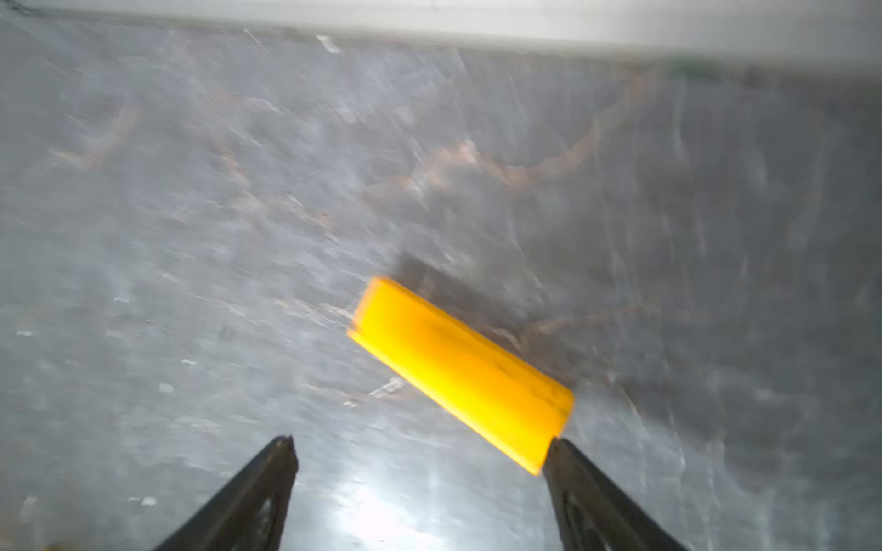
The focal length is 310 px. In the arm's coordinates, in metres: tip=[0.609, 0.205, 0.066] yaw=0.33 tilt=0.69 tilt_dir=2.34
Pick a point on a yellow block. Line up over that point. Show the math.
Yellow block: at (488, 387)
Going straight down, the gripper lands at: (460, 413)
Error right in the image ≈ 0.016 m
Error up in the image ≈ 0.015 m
Image right, in the arm's axes = (cos(yaw), sin(yaw)) = (cos(0.33), sin(0.33)) = (0.946, 0.324)
Image up, in the arm's axes = (-sin(yaw), cos(yaw)) = (-0.324, 0.946)
Move = error right · image right + error up · image up = 0.016 · (0.946, 0.324) + 0.015 · (-0.324, 0.946) = (0.010, 0.019) m
Target = tip + move = (0.609, 0.205) + (0.010, 0.019) = (0.619, 0.224) m
Length of the move = √(0.010² + 0.019²) = 0.021 m
Lined up before moving (within 0.02 m)? 0.021 ≥ 0.02, so no
